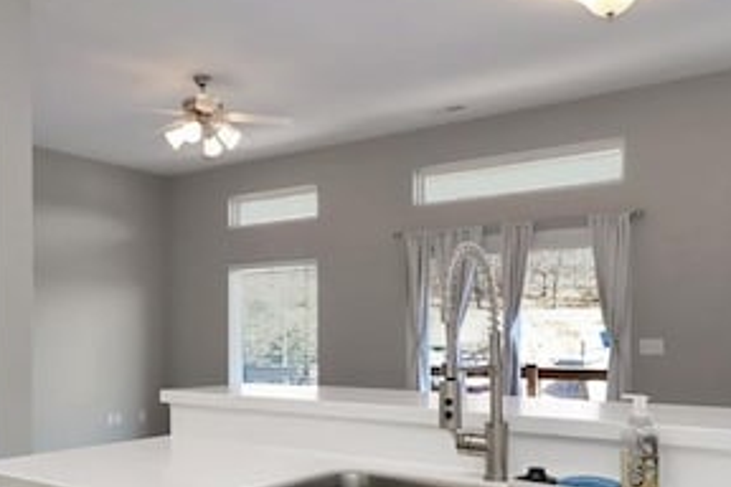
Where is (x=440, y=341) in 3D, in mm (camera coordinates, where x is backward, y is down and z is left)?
(-6092, 838, -613)

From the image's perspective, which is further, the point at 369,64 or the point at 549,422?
the point at 369,64

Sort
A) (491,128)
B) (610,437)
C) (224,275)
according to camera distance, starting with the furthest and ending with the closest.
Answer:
(224,275), (491,128), (610,437)

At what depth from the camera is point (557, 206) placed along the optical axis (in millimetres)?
5616

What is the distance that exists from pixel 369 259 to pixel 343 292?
38 cm

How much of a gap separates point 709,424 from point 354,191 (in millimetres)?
5296

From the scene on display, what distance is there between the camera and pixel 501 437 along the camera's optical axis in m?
1.50

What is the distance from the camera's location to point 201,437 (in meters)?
2.04

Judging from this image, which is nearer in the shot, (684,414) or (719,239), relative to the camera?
(684,414)

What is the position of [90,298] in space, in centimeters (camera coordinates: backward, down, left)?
(-680, 54, 260)

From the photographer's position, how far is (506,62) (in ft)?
15.8

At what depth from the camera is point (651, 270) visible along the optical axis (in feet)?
17.0

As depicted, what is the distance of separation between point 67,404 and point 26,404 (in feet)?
12.6

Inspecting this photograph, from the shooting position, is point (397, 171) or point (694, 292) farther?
point (397, 171)

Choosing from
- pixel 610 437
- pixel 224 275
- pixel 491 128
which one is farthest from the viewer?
pixel 224 275

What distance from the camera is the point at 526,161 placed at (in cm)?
583

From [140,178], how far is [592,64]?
454 cm

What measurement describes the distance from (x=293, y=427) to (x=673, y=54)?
3.90 metres

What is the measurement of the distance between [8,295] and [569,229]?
3984 mm

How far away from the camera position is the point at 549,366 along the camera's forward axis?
5.64 metres

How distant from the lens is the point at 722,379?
16.0ft

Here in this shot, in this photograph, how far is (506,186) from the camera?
5894 millimetres

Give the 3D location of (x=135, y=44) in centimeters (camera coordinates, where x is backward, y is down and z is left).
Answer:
(-431, -110, 131)
